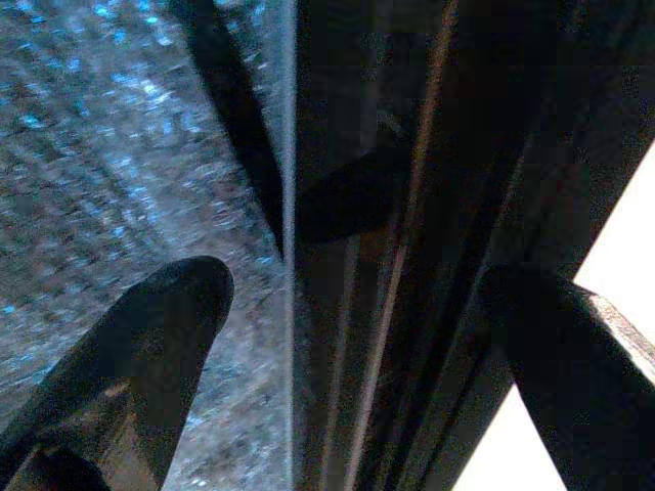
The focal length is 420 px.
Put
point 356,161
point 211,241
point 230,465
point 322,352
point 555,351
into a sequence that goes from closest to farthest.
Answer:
point 555,351, point 356,161, point 211,241, point 322,352, point 230,465

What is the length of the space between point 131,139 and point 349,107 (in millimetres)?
51

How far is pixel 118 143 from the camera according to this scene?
9.4cm

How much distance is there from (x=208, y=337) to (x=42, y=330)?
5.5 cm

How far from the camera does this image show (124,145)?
0.10 meters

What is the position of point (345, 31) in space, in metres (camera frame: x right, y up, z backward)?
(0.003, 0.041, -0.079)

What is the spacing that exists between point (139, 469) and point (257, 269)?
7.4 cm

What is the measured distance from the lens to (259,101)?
0.10 m

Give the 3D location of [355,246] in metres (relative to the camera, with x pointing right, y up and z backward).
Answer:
(0.007, -0.001, -0.111)

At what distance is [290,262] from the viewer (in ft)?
0.38

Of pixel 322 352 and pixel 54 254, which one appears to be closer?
pixel 54 254

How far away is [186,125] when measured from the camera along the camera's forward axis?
0.10 m

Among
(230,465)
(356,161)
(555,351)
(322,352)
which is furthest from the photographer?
(230,465)

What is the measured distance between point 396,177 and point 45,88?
0.254ft

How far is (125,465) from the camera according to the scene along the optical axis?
0.188 feet

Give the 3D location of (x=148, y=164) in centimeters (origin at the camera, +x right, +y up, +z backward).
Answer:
(-4.3, 1.9, -9.9)

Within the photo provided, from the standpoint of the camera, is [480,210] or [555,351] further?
[480,210]

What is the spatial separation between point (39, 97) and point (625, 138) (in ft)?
0.40

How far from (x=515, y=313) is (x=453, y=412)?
0.08 m

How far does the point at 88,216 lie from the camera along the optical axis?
3.97 inches

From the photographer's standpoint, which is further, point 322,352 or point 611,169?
point 322,352

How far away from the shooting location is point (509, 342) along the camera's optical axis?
91 mm

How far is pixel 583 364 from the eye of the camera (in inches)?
2.66
